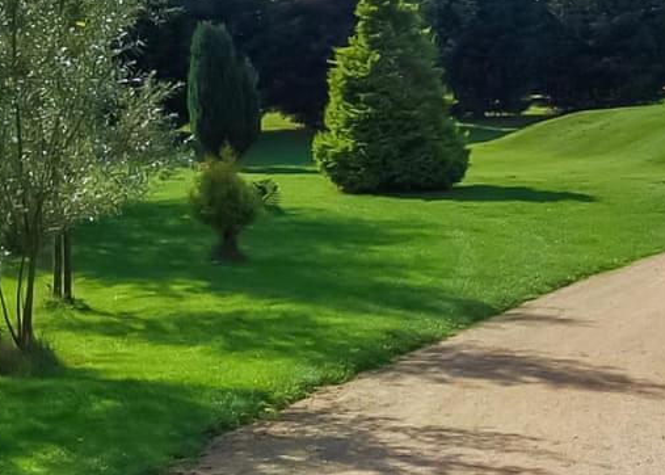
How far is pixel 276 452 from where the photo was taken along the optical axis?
7390mm

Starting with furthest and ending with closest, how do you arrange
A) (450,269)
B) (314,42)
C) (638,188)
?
1. (314,42)
2. (638,188)
3. (450,269)

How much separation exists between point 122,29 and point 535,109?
150 ft

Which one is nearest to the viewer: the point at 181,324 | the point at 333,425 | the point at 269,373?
the point at 333,425

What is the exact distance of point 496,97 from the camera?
52828mm

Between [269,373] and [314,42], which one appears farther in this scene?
[314,42]

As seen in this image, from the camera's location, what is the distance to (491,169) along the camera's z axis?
95.6 feet

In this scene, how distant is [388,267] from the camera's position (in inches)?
571

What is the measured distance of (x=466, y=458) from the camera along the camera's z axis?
6945 mm

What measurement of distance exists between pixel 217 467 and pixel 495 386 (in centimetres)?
249

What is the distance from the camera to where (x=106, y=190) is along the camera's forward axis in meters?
12.8

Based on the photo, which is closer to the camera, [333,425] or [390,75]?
[333,425]

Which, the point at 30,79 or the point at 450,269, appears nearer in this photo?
the point at 30,79

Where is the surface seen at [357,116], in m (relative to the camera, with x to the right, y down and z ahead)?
(0.50, -2.42, 23.01)

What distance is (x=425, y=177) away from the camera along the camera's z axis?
2294 cm

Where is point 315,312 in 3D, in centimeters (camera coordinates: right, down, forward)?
(-15, 75, 1193)

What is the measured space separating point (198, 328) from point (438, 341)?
2465 millimetres

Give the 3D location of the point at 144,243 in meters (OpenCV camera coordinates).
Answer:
(-2.88, 0.06, 18.71)

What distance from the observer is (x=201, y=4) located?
48.0m

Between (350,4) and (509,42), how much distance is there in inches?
291

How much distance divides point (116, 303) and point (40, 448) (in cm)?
631

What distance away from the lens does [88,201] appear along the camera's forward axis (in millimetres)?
11912

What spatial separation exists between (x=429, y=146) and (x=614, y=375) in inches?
563
